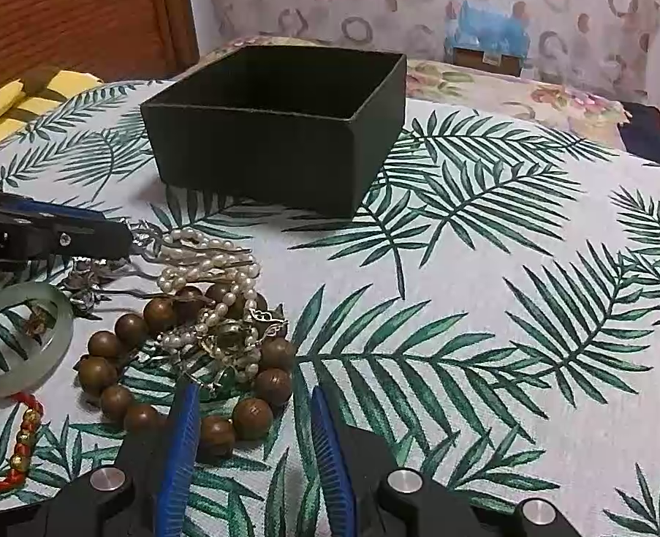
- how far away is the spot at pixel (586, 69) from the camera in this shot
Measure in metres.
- It's about 1.667 m away.
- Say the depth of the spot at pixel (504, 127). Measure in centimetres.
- I'd estimate 31.5 cm.
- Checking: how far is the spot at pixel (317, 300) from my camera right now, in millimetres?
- Close to 193 mm.
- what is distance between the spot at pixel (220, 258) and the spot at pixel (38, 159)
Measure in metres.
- Somewhere around 0.243 m.
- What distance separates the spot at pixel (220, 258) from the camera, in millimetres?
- Its depth is about 204 mm.
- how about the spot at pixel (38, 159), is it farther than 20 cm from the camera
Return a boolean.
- True
